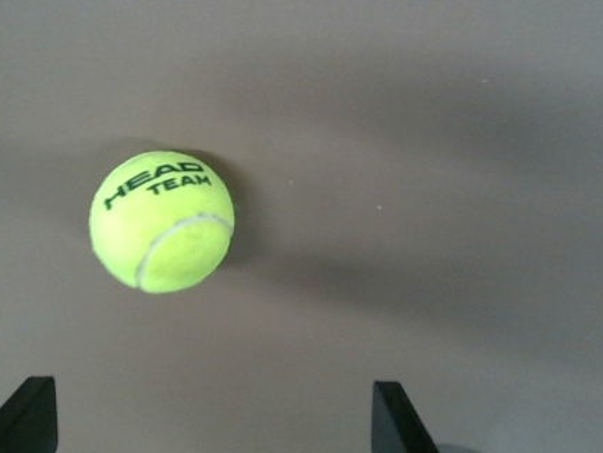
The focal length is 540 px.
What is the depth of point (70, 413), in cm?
36.4
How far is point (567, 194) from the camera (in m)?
0.268
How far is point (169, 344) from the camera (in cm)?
33.2
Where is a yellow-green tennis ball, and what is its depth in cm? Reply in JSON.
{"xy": [162, 213], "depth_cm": 22.4}
